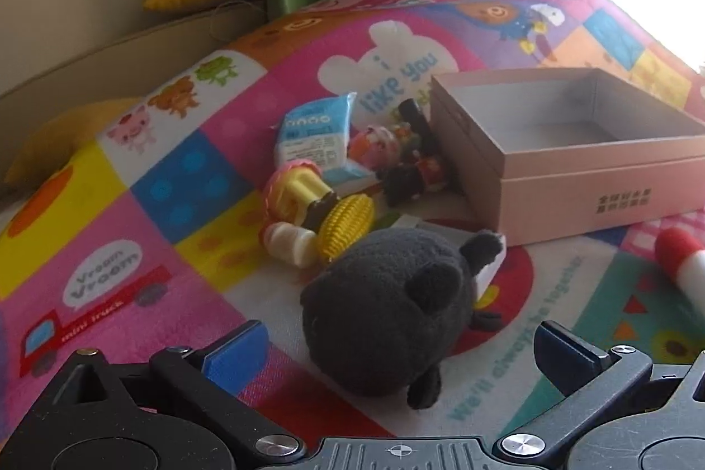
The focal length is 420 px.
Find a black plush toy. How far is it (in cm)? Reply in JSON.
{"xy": [390, 308], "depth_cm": 15.5}
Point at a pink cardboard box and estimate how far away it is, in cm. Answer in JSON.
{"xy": [554, 152], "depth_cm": 23.7}
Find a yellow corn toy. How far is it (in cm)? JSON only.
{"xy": [349, 220], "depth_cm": 27.9}
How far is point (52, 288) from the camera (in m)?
0.282
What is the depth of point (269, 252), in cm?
28.3
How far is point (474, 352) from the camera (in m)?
0.204
